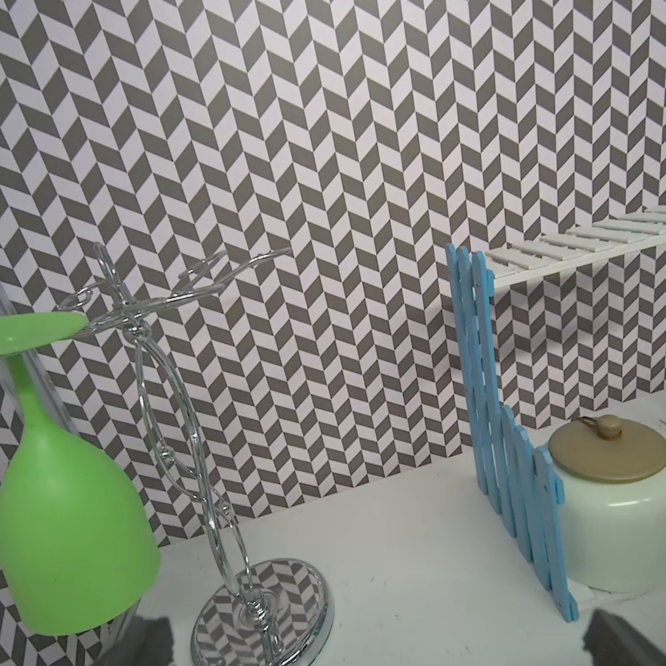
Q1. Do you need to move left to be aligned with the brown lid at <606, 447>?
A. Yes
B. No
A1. B

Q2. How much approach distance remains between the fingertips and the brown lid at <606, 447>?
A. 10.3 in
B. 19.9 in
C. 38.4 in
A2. A

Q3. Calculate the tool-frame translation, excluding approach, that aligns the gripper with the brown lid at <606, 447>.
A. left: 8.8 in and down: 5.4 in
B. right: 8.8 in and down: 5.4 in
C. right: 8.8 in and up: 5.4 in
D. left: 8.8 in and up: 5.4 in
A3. B

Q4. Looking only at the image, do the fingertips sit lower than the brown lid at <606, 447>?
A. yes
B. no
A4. A

